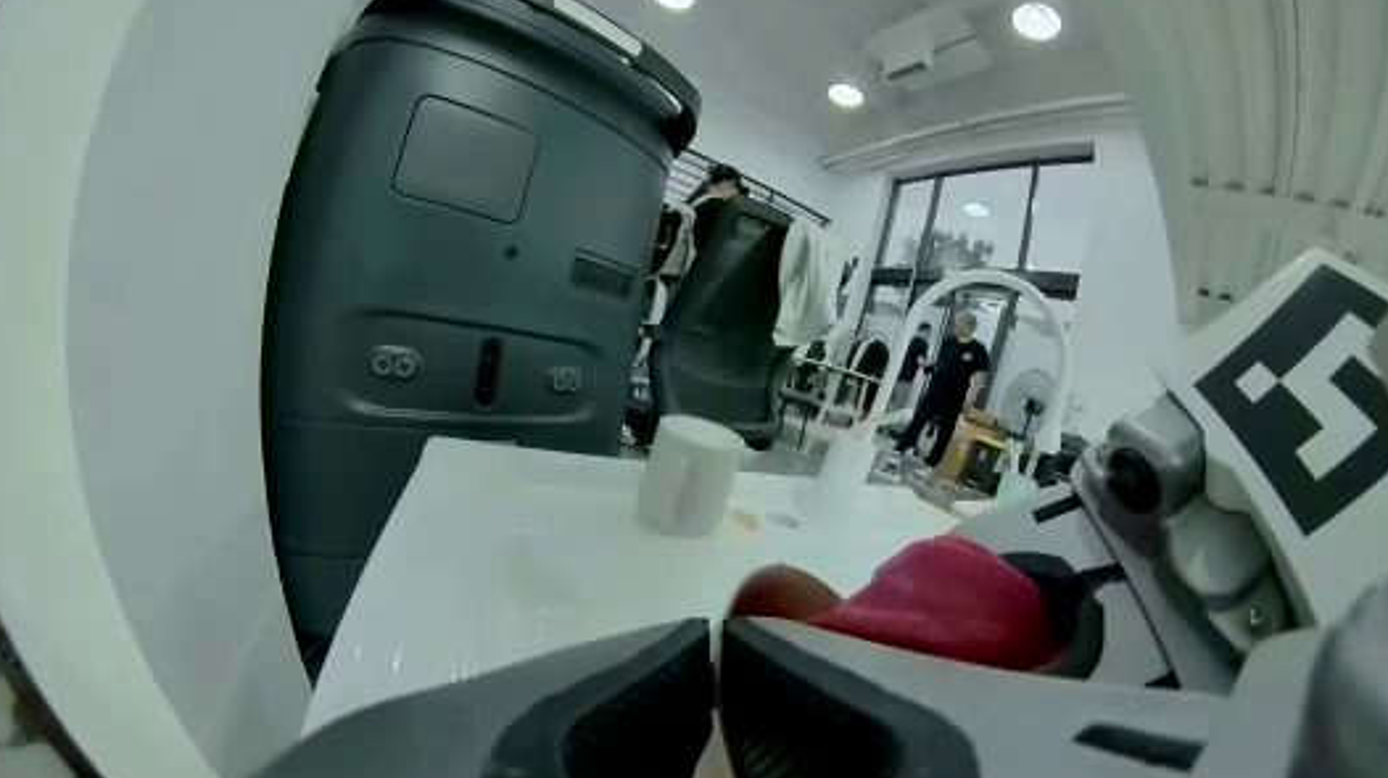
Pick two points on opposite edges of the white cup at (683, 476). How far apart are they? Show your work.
Actual size ~ 8.2 cm
Edges: (647, 464), (732, 492)
Apparent size = sqrt((732 - 647)**2 + (492 - 464)**2) = 89 px
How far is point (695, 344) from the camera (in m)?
1.00
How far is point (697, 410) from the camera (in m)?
1.02
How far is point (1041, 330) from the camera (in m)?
3.79
